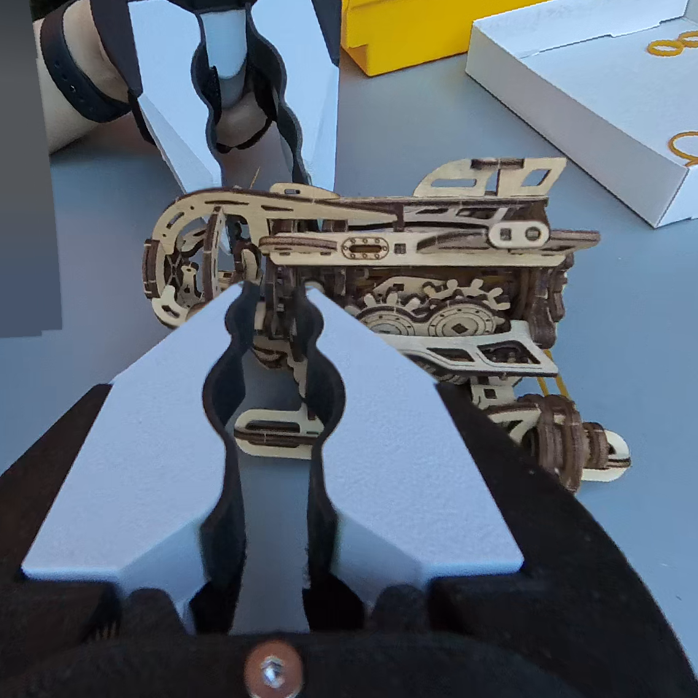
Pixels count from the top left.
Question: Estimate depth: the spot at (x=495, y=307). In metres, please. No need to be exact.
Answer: 0.15 m

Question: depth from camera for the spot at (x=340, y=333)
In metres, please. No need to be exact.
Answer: 0.11 m

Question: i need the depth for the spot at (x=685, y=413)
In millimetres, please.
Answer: 199 mm

